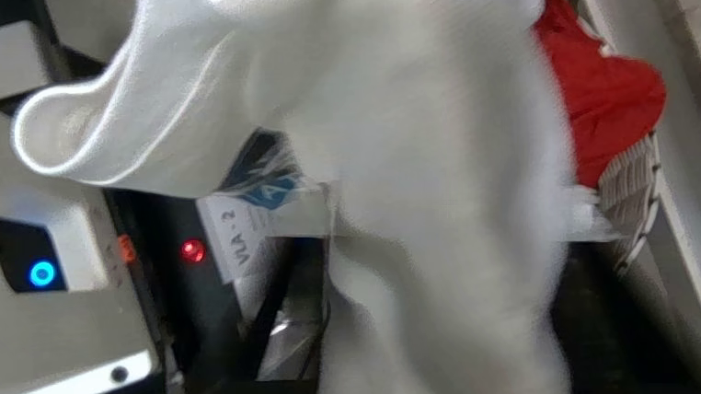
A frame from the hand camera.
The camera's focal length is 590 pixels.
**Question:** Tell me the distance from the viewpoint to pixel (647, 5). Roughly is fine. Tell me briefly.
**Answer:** About 83 cm.

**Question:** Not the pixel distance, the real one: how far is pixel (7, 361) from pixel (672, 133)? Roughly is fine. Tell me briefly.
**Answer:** About 88 cm.

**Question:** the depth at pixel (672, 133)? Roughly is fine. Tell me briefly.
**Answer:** Close to 86 cm.

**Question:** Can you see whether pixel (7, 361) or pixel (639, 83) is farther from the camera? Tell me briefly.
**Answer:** Pixel (639, 83) is further away.

